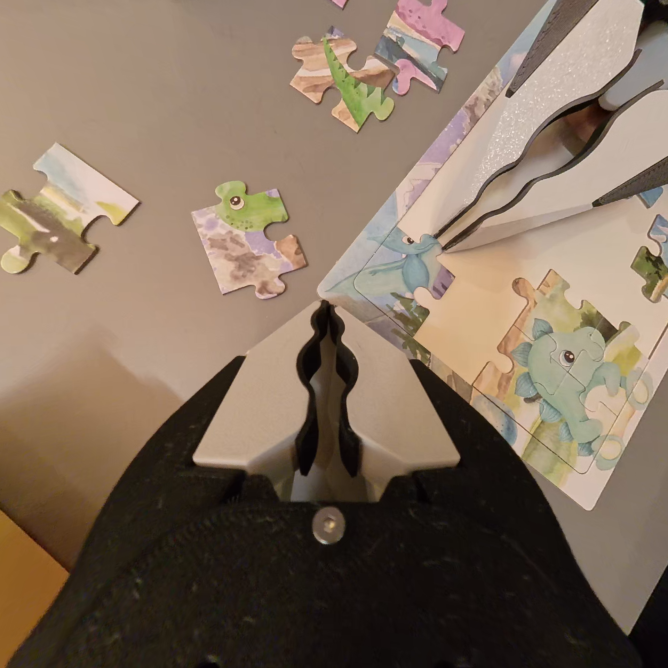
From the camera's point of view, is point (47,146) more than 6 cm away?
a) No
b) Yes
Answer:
b) Yes
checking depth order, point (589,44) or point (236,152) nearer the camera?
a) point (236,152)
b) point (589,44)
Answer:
b) point (589,44)
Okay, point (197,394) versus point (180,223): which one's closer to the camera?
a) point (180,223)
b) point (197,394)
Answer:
b) point (197,394)
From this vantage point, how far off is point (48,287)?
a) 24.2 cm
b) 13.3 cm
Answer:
b) 13.3 cm
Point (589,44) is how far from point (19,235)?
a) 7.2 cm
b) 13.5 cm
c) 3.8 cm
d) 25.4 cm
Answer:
d) 25.4 cm
